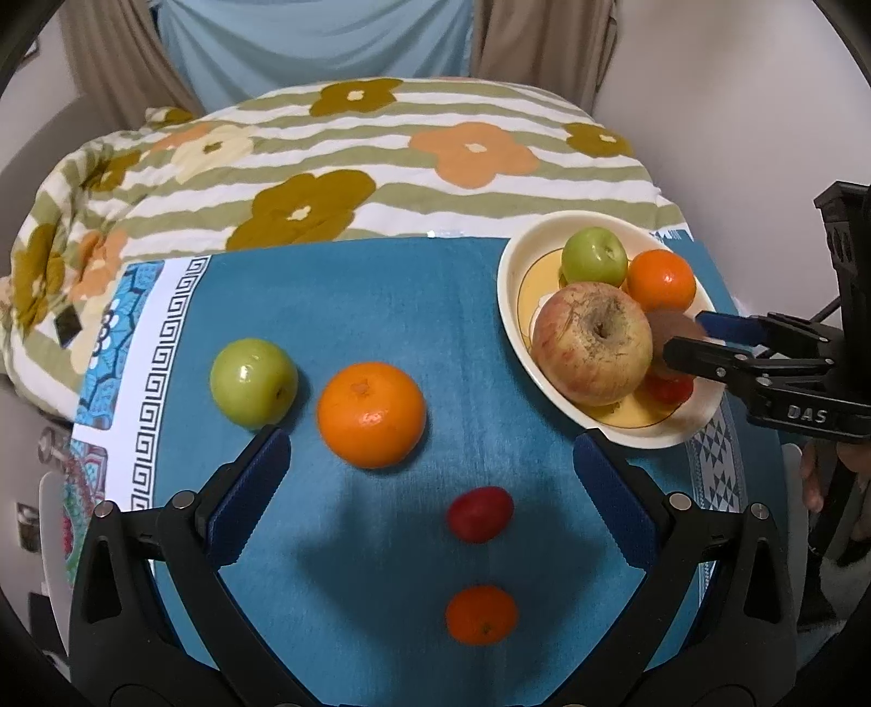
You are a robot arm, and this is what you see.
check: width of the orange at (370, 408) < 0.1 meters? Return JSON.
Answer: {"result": true}
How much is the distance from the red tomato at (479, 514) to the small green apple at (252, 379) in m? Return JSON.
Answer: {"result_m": 0.136}
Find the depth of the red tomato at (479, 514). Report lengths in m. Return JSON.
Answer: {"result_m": 0.148}
